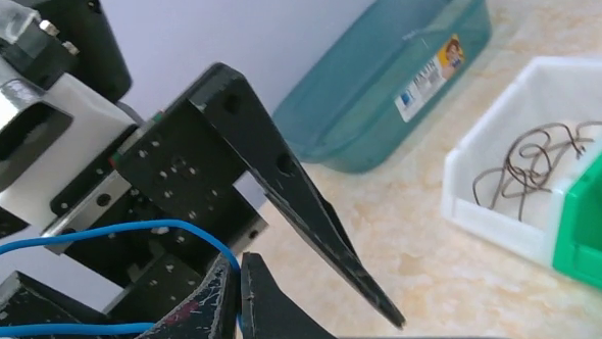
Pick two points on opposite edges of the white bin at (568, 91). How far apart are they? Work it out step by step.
Physical size ≈ 18.5 cm
Opposite edges: (482, 237), (593, 60)
Apparent size = √((593 − 482)² + (237 − 60)²) = 209 px
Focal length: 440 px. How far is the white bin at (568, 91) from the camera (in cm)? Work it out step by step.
Distance from the camera = focal length × physical size ÷ apparent size = 440 × 18.5 ÷ 209 = 38.9 cm
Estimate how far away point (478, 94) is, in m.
0.579
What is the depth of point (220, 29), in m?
0.695
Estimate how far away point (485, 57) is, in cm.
61.4
